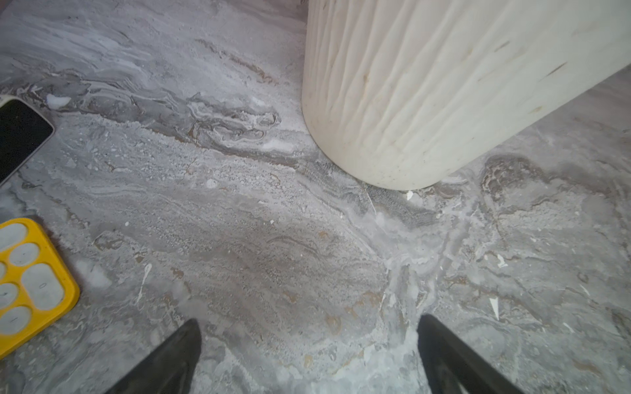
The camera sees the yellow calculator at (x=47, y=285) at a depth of 16.1 centimetres.
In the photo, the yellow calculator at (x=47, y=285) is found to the left of the gripper.
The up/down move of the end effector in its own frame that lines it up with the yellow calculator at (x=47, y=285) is 3.4 centimetres down.
